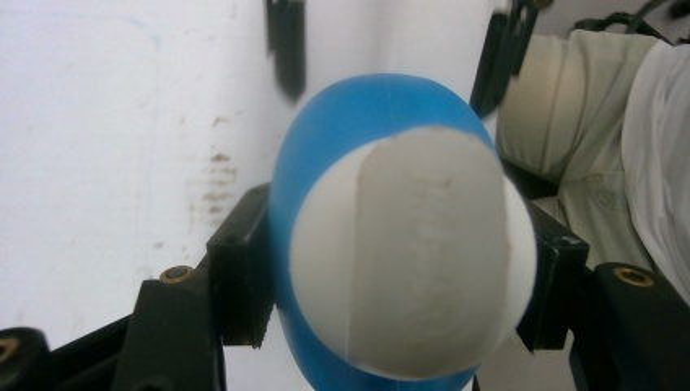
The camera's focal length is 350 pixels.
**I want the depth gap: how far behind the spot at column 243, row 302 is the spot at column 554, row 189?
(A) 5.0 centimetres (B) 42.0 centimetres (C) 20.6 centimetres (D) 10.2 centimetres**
(B)

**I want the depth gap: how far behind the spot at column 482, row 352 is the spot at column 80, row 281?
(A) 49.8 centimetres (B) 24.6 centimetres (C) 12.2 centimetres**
(B)

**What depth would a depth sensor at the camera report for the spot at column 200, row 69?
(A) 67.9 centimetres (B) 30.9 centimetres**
(B)

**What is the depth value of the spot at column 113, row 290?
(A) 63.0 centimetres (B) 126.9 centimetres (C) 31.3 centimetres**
(C)

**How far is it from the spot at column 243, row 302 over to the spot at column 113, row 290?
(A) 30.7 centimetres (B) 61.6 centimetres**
(A)

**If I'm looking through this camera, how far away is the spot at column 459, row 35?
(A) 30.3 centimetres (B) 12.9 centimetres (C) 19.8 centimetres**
(A)

